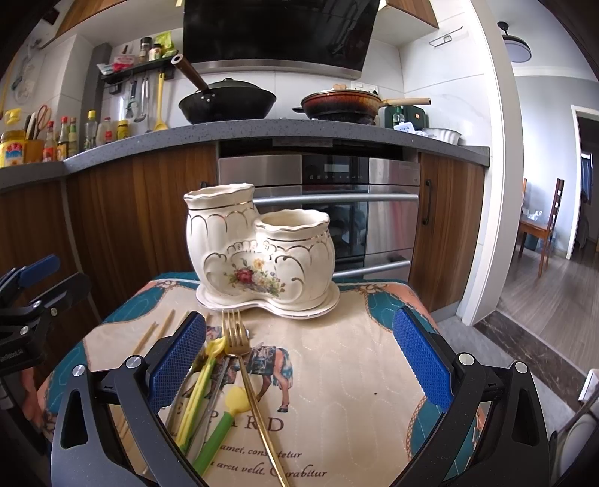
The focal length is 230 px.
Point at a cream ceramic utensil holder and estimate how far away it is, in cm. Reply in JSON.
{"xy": [277, 257], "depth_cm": 22.3}
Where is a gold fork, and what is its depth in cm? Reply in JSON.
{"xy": [238, 347], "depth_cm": 21.2}
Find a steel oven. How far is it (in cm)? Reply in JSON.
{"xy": [369, 198], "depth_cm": 56.8}
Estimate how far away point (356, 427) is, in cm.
12.8
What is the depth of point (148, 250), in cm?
49.7
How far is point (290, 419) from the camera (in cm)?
14.1
